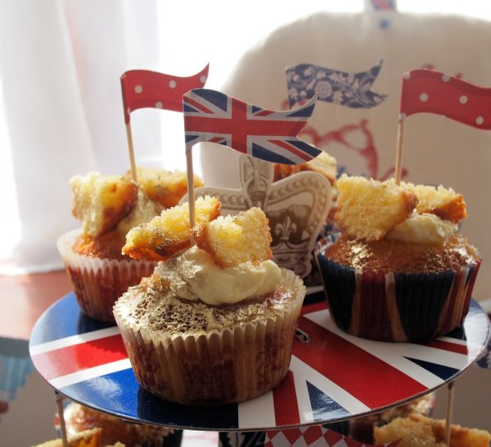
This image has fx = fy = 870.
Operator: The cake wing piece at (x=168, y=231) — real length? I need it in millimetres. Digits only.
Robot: 40
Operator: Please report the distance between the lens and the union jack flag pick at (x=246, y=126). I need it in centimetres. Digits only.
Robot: 32.1
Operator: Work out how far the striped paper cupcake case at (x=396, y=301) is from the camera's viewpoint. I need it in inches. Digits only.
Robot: 14.2
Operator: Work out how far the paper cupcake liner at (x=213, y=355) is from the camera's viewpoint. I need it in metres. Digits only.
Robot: 0.316
